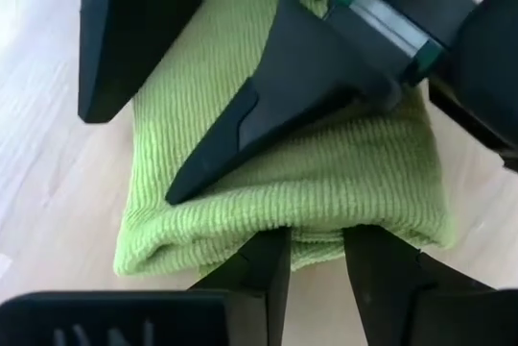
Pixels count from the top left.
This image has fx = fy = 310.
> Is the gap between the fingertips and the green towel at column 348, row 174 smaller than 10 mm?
no
